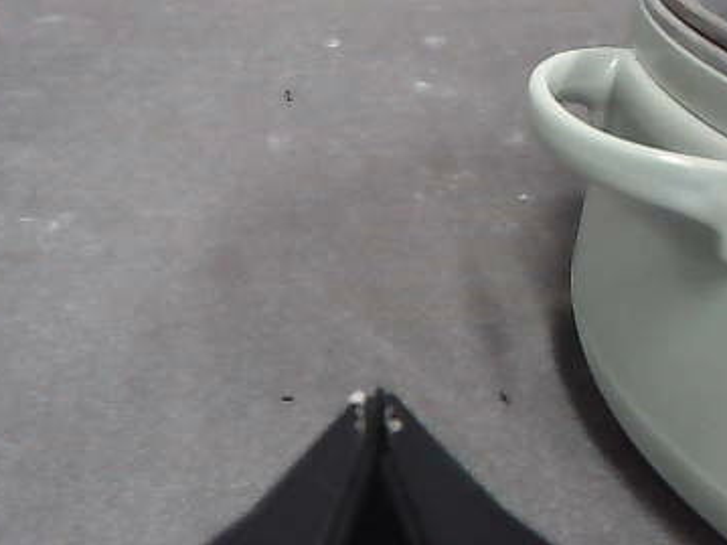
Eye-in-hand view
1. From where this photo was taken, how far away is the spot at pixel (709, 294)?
Around 214 millimetres
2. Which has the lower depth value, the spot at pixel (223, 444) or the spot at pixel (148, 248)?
The spot at pixel (223, 444)
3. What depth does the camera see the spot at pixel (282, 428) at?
Around 296 millimetres
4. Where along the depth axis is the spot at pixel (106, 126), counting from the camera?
Around 474 millimetres
